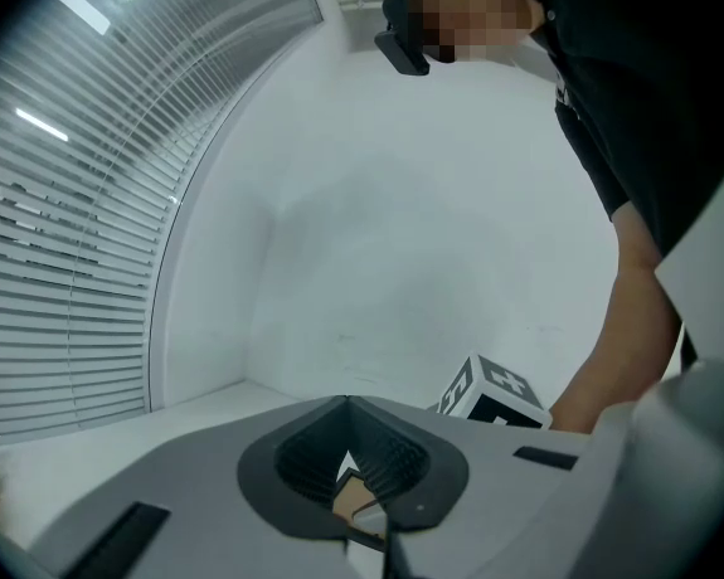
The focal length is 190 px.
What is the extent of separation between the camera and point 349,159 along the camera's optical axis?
2.004 feet

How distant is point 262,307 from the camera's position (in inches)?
22.46

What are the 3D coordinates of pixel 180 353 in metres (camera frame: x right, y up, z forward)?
(-0.411, -0.139, 0.312)

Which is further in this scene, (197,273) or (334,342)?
(334,342)

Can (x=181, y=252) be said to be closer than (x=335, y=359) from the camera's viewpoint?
Yes

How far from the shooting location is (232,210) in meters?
0.43

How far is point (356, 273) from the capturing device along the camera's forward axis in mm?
543

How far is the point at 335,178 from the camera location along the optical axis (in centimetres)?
60.6

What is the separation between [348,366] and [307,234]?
0.42 meters

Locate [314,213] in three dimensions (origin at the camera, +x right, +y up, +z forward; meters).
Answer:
(-0.156, 0.254, 0.597)

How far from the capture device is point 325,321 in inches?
21.02

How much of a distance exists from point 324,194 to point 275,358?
560 mm

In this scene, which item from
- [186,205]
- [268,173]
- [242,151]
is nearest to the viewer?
[186,205]

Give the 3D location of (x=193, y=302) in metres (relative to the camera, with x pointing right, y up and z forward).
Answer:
(-0.390, -0.025, 0.349)

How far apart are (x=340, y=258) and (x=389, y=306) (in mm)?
201

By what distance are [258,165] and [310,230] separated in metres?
0.27

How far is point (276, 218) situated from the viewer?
0.62m

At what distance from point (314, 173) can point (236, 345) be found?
642mm

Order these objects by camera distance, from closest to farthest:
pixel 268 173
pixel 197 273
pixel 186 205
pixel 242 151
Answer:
1. pixel 186 205
2. pixel 197 273
3. pixel 242 151
4. pixel 268 173

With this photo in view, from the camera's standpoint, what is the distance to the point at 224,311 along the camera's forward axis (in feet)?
1.46

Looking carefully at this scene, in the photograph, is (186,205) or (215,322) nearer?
(186,205)

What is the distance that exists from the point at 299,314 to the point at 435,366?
41.6cm

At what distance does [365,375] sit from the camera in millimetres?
489
